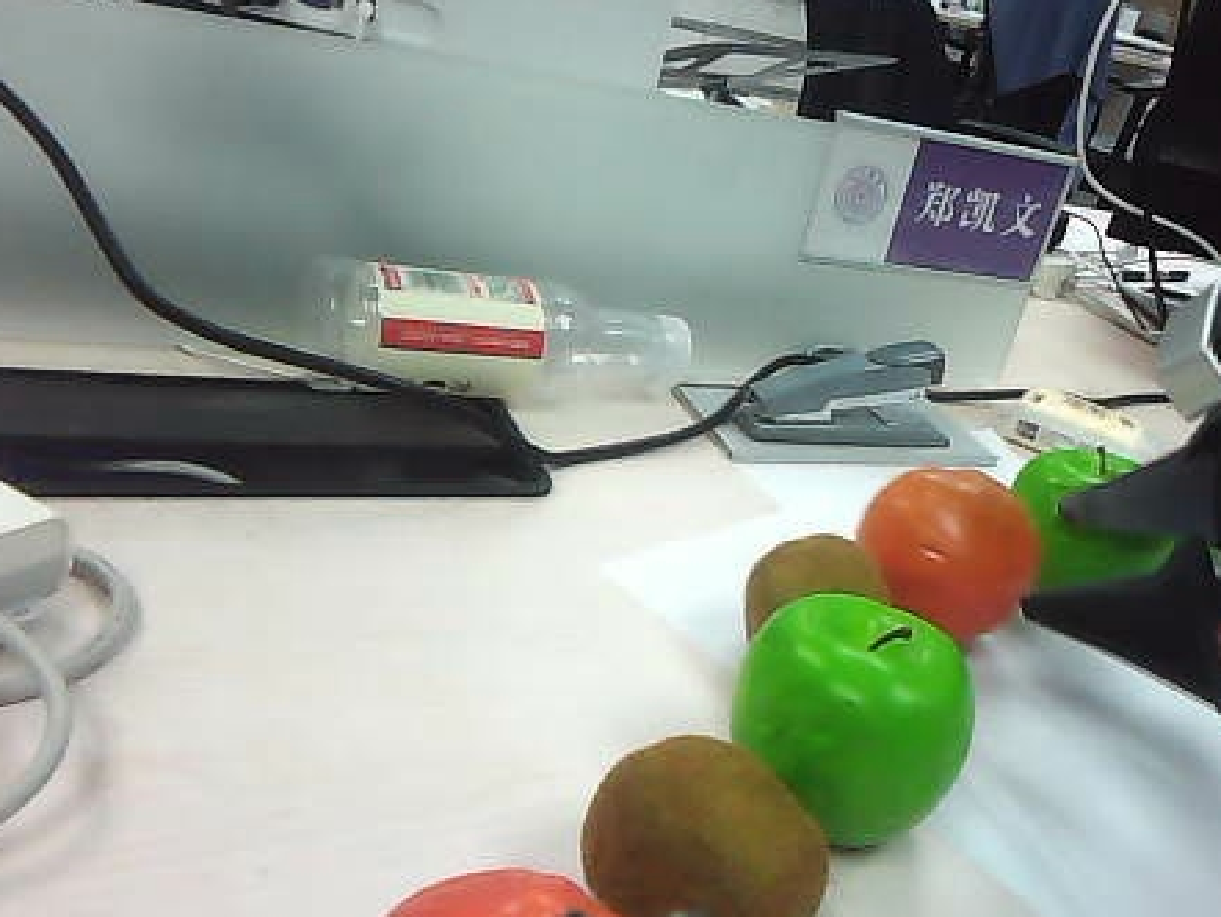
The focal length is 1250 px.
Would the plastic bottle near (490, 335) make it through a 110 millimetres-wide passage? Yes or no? Yes
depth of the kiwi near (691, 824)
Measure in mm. 342
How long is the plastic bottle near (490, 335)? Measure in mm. 199
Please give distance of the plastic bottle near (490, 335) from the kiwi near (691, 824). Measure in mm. 343
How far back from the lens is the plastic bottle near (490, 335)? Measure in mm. 625
